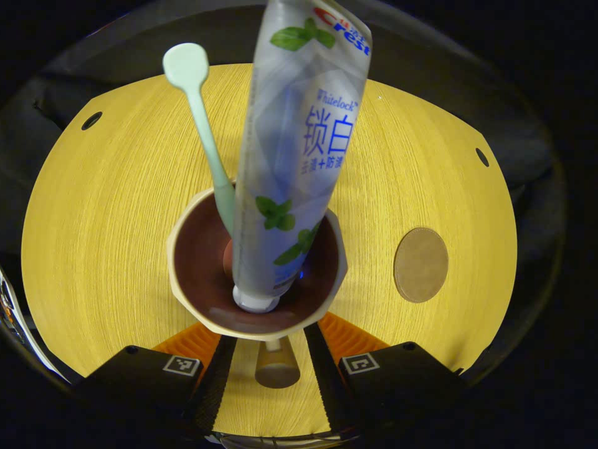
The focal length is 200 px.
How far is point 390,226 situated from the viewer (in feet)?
0.916

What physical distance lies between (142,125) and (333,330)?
0.477 m

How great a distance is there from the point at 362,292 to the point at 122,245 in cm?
36.5

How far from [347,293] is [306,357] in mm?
112

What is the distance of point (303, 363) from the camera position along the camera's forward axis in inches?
7.98

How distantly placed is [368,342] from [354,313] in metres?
0.180

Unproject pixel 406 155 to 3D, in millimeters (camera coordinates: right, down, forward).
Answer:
(215, -151, 329)

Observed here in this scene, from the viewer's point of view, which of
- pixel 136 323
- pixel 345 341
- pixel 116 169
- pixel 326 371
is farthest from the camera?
pixel 116 169

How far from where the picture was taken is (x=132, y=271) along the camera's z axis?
0.684 ft

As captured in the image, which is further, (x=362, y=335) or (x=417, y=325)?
(x=417, y=325)

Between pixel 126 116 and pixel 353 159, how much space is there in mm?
510

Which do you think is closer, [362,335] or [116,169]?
[362,335]

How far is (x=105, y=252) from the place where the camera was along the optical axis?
20.2cm

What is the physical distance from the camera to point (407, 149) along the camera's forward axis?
0.333 metres

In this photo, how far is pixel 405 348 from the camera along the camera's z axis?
0.063 meters

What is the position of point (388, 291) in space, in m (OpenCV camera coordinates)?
(0.134, 0.109, 0.257)

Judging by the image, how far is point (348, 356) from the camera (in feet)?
0.212

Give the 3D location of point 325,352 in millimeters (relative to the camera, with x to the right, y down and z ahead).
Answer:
(15, 70, 78)

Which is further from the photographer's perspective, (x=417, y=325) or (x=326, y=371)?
(x=417, y=325)

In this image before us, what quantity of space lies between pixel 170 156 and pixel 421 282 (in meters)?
0.465

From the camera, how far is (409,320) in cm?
25.5

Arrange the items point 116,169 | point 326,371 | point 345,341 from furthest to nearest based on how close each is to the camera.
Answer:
point 116,169 > point 345,341 > point 326,371

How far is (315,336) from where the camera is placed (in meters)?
0.098
